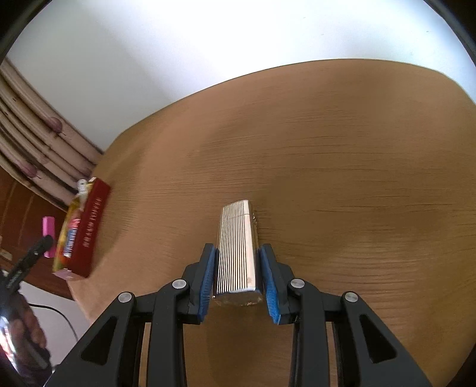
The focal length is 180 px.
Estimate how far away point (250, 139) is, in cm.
21.6
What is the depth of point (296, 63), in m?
0.302
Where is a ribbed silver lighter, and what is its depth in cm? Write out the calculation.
Location: (236, 247)
Opposite edges: (217, 252), (257, 252)
Size in the image = 257 - 217 = 40 px
Physical size ≈ 2.6 cm
Depth = focal length · physical size / size in the image = 180 · 2.6 / 40 = 11.7 cm
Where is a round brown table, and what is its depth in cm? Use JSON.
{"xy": [342, 167], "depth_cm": 14.1}
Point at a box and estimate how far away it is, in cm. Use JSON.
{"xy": [86, 235], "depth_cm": 26.7}
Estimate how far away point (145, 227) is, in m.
0.222
